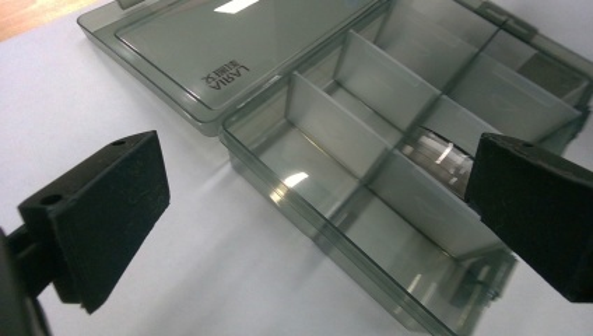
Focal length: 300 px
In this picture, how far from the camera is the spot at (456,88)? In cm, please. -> 20 centimetres
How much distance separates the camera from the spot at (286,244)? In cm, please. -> 16 centimetres
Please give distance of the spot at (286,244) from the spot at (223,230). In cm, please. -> 3 centimetres
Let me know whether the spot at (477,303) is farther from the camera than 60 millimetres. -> yes
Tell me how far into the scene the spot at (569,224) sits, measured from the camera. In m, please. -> 0.06 metres
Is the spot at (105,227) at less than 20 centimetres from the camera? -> yes
